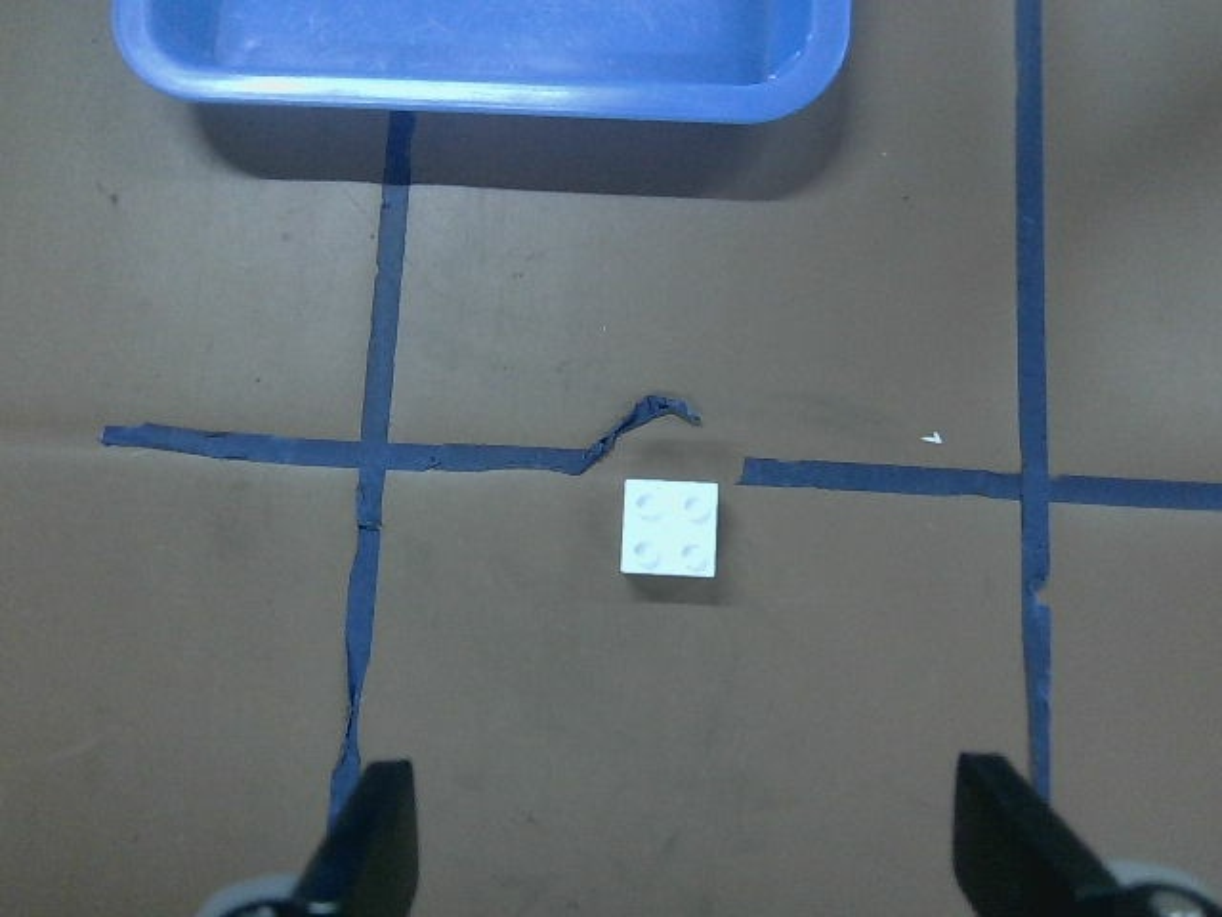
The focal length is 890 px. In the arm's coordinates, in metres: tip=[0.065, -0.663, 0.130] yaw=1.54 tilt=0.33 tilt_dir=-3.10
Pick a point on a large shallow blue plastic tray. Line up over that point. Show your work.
Large shallow blue plastic tray: at (587, 58)
Going straight down, the gripper lands at: (664, 719)
Offset right in the image ≈ -0.023 m
Offset up in the image ≈ 0.245 m
Image right, in the arm's axes = (cos(yaw), sin(yaw)) = (cos(1.54), sin(1.54)) = (0.031, 1.000)
Image up, in the arm's axes = (-sin(yaw), cos(yaw)) = (-1.000, 0.031)
Move = offset right * image right + offset up * image up = -0.023 * (0.031, 1.000) + 0.245 * (-1.000, 0.031) = (-0.246, -0.015) m
Goal = tip + move = (0.065, -0.663) + (-0.246, -0.015) = (-0.181, -0.678) m
Length of the move = sqrt((-0.246)^2 + (-0.015)^2) = 0.246 m
Lined up to begin with (within 0.02 m)? 0.246 >= 0.02, so no
